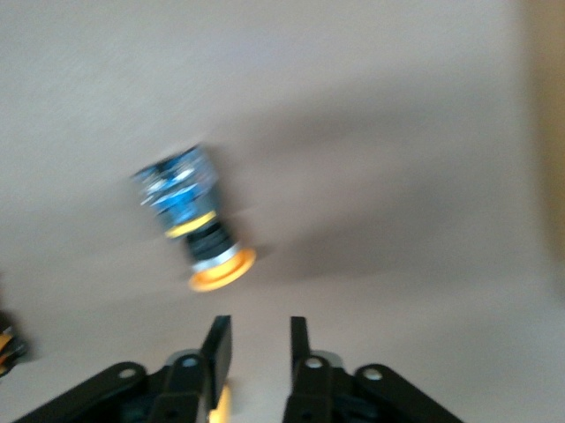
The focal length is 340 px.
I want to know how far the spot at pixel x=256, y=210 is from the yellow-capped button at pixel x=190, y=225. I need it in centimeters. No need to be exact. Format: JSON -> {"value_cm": 4}
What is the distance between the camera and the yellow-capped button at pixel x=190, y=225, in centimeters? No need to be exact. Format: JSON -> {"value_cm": 20}
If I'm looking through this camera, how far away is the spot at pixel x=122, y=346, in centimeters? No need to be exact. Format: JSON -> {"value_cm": 25}
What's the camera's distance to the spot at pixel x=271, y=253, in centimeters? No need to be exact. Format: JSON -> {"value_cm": 23}
